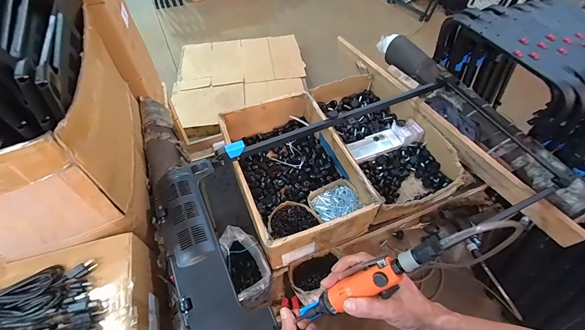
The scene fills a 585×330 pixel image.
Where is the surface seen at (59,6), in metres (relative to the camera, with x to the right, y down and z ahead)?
(-0.502, -0.341, 0.644)

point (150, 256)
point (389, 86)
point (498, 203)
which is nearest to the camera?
point (150, 256)

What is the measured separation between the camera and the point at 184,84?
2342mm

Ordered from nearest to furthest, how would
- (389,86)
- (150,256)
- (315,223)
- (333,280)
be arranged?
(333,280) → (150,256) → (315,223) → (389,86)

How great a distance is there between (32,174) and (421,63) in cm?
127.4

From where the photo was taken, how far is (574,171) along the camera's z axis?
86.3 cm

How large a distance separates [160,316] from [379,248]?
66.6 cm

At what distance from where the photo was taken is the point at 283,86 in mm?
2295

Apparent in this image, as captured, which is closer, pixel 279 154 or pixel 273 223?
pixel 273 223

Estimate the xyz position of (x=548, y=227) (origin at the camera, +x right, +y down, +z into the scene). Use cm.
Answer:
(73.5, 18.1, 85.8)

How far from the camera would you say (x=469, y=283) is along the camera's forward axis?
4.859 ft

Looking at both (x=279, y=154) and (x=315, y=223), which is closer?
(x=315, y=223)

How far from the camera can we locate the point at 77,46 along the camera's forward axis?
0.636m

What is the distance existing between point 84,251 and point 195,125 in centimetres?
163.5

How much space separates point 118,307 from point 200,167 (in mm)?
384

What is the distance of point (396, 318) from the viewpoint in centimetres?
41.4

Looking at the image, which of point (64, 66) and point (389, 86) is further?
point (389, 86)

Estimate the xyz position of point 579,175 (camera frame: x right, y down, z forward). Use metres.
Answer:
(0.818, 0.029, 0.851)

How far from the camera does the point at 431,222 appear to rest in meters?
1.044

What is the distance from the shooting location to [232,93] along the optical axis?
2.169 m

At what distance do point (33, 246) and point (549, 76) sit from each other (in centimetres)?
136.7

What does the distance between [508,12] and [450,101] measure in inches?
15.62

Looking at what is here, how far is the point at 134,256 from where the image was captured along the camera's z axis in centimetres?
67.7
